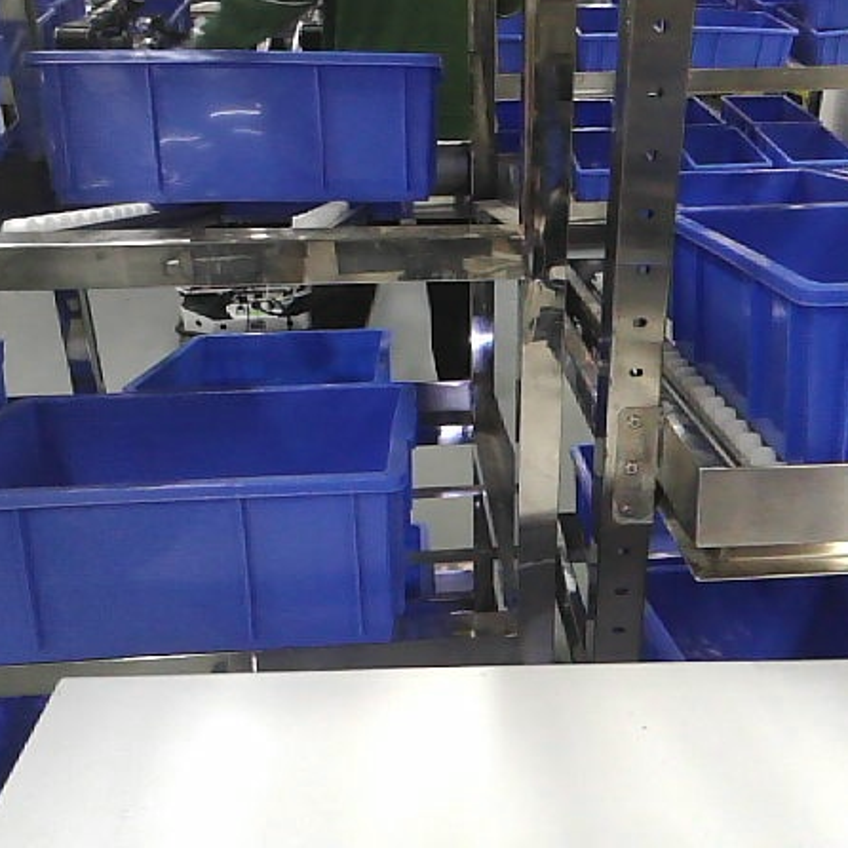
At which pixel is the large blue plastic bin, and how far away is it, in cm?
(175, 520), 85.0 cm
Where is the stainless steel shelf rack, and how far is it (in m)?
(732, 514), 0.758 m
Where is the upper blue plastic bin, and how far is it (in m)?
(120, 126), 1.114 m
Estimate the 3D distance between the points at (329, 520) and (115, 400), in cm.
45.5
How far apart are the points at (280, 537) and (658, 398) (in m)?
0.370
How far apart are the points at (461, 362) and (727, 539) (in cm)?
198.3
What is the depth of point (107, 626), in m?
0.876
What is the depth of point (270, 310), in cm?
314.3
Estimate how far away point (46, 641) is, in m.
0.871
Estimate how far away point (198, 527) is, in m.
0.853
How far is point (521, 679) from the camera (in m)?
0.783
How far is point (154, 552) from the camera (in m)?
0.857
